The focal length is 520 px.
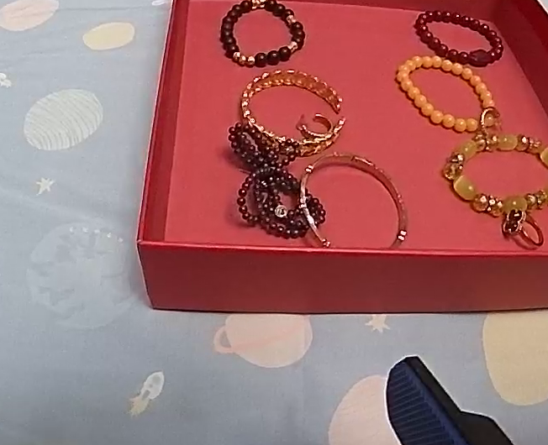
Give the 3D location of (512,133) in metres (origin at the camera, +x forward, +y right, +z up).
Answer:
(0.288, 0.147, 0.052)

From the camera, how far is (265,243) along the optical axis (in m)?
0.230

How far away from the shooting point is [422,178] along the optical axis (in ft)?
0.857

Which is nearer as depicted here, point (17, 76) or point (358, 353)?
point (358, 353)

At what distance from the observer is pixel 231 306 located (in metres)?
0.204

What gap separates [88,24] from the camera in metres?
0.320

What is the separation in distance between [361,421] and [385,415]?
0.010 meters

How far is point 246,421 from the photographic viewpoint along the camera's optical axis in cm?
18.7

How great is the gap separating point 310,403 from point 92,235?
0.122 metres

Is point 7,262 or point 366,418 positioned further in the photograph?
point 7,262

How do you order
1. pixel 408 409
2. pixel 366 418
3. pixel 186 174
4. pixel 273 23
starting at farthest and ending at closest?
pixel 273 23, pixel 186 174, pixel 366 418, pixel 408 409

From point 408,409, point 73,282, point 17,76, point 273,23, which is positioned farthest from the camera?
point 273,23

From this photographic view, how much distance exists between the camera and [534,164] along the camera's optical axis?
275 millimetres

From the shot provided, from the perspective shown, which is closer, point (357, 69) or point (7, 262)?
point (7, 262)

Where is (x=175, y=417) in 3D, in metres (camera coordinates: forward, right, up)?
(0.186, -0.036, -0.075)

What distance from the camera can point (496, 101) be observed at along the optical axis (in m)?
0.304

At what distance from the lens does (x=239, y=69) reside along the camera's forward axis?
29.7 centimetres

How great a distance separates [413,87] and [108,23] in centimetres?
20.5

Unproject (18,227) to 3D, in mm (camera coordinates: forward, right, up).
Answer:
(225, -121, -2)

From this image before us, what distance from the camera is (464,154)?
26.7 centimetres

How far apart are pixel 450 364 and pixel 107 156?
19.4 centimetres

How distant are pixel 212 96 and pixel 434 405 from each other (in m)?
0.228

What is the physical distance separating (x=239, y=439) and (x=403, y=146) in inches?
6.77
